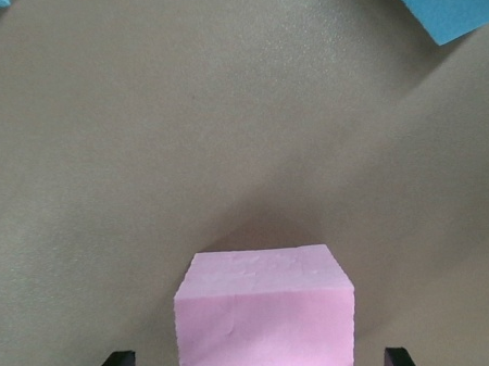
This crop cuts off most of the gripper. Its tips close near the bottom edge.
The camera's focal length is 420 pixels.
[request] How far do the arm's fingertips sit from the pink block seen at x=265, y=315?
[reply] 2.8 centimetres in a straight line.
